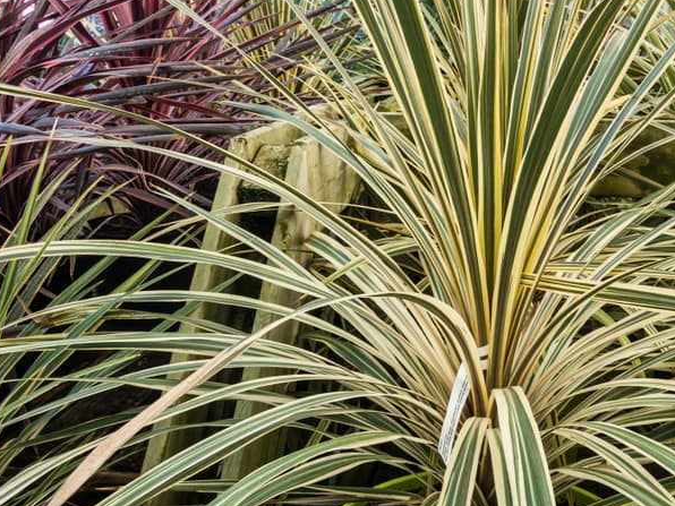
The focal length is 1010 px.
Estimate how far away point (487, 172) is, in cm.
81.3
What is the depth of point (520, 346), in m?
0.885
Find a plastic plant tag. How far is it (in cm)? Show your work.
Position in the image: (458, 405)
Edges: (441, 457), (484, 345)
Size in the image = sqrt((484 - 441)**2 + (457 - 345)**2) = 120 px
Real size ~ 8.4 cm
Depth = focal length * real size / size in the image = 1010 * 8.4 / 120 = 70.7 cm
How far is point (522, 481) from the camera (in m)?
0.694
